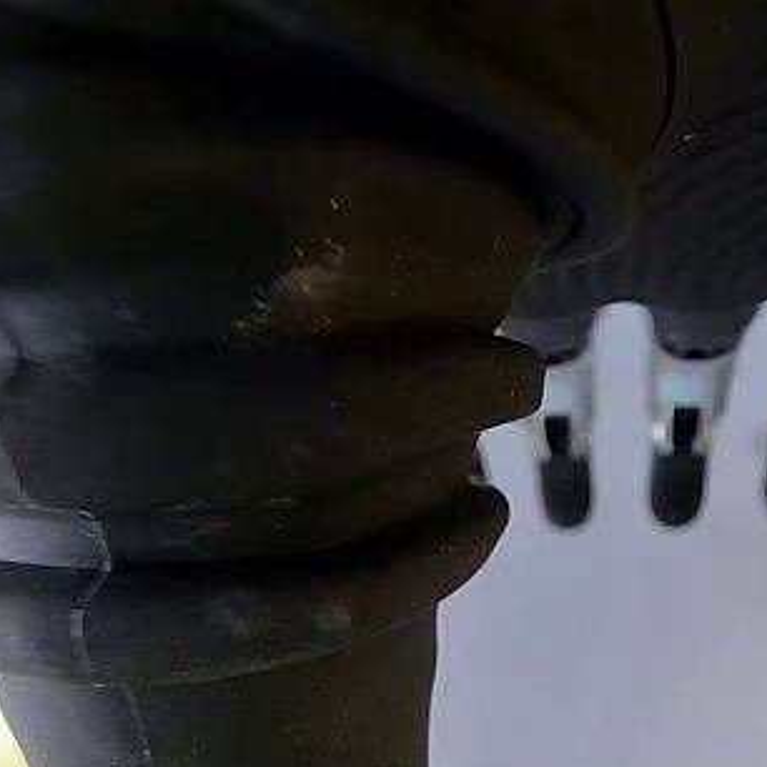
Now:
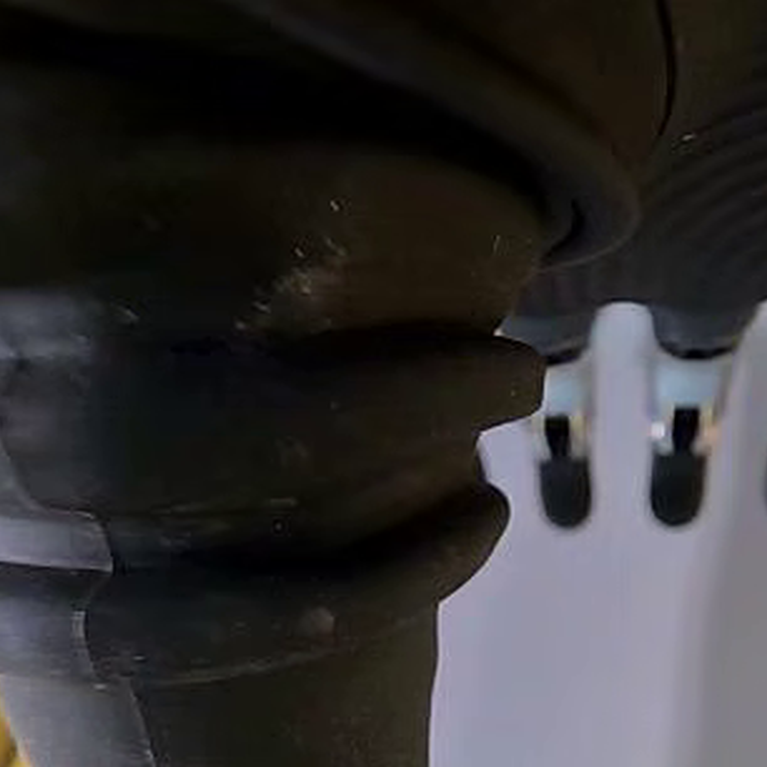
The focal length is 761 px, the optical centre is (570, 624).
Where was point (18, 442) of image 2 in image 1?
on the gripper
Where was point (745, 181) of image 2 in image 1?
on the gripper
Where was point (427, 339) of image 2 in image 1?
on the gripper
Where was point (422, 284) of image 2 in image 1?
on the gripper
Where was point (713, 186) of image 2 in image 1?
on the gripper
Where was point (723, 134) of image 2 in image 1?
on the gripper
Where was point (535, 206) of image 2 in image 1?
on the gripper
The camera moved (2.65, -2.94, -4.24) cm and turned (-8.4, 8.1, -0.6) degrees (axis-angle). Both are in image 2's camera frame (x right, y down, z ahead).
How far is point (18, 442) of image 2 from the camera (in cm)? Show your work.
Same point in image 1: it moves with the camera, so can't triangulate
Estimated depth ≈ 5.0 cm
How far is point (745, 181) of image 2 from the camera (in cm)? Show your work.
Same point in image 1: it moves with the camera, so can't triangulate
Estimated depth ≈ 8.6 cm
